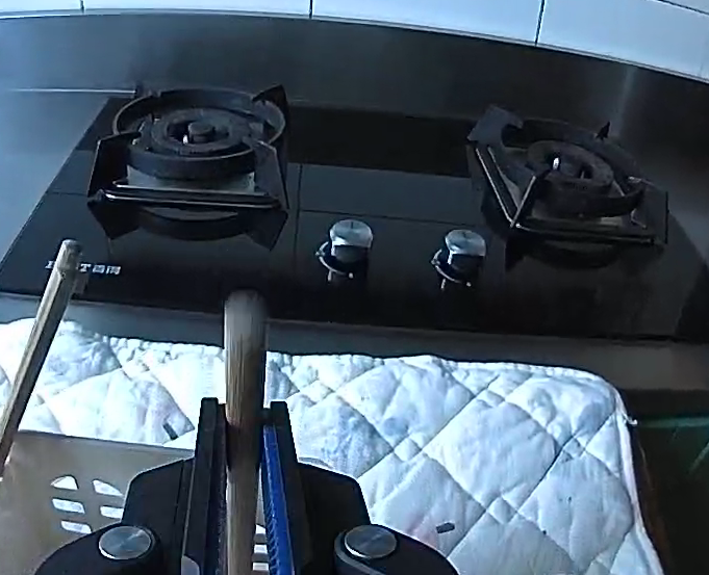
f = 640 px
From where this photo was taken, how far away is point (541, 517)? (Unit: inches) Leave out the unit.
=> 15.0
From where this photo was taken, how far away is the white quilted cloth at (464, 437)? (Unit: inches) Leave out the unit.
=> 16.7
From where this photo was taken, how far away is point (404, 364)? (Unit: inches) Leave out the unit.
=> 18.5
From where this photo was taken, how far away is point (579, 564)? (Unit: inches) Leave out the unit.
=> 14.0
